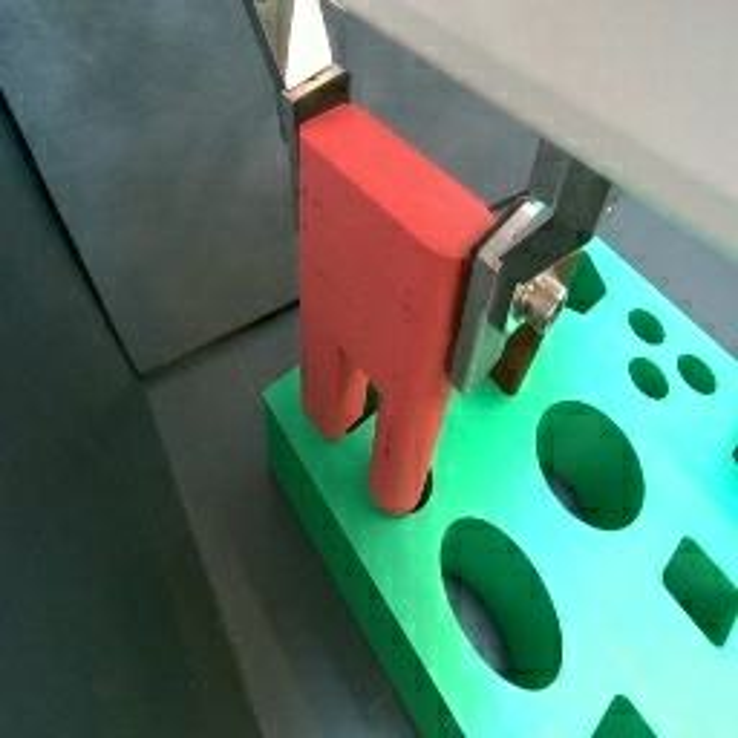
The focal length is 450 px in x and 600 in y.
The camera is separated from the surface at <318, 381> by 7.4in.
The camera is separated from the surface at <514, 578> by 7.8in.
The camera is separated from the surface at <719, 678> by 6.8in.
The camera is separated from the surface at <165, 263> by 10.3in.
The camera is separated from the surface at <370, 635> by 8.0in.
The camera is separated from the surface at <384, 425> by 6.3in.
